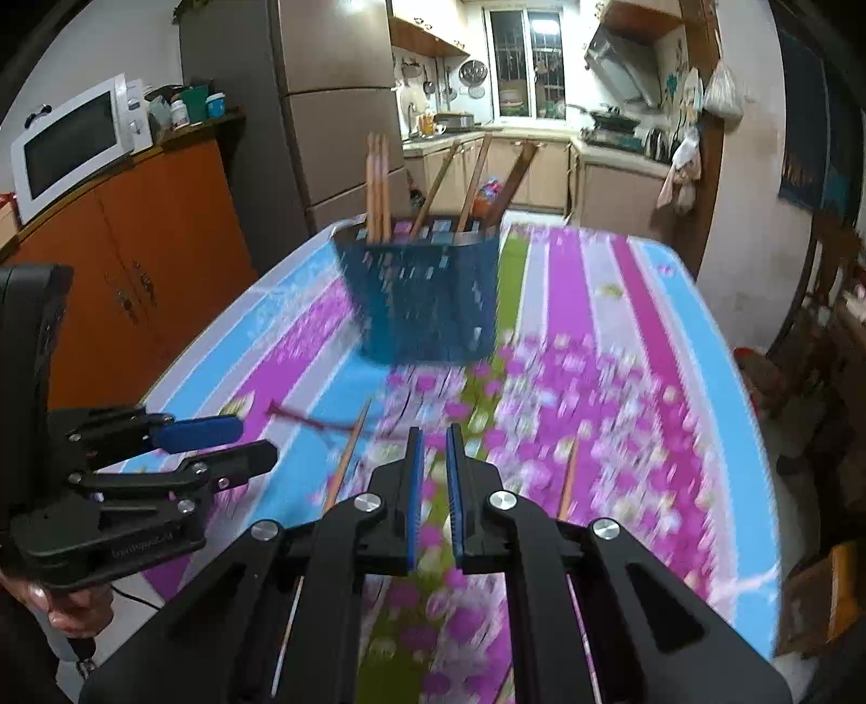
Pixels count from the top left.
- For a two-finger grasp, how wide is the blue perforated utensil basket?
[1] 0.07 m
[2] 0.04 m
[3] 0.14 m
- [3] 0.14 m
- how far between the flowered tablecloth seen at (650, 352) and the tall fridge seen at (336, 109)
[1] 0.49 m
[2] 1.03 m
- [2] 1.03 m
